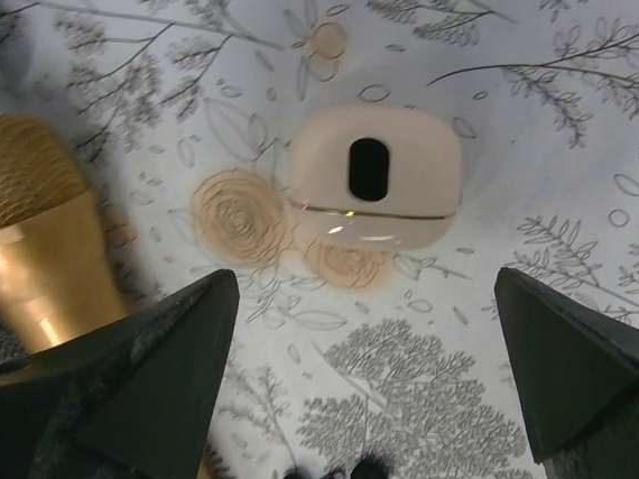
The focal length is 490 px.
Which edge of the gold microphone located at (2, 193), right or left as the camera sees it, should a person grab to hold it at the end nearest the gripper?
Answer: right
If you push the gold cylinder located at (33, 266) sideways from its right side, as seen from the camera, does it move away from the gripper or toward the gripper?
Answer: away from the gripper
If the image were rotated by four quarter turns, would the gold microphone sit on the left or right?
Answer: left
Of right or left, which half of the picture contains the gold cylinder located at (33, 266)?
Answer: left
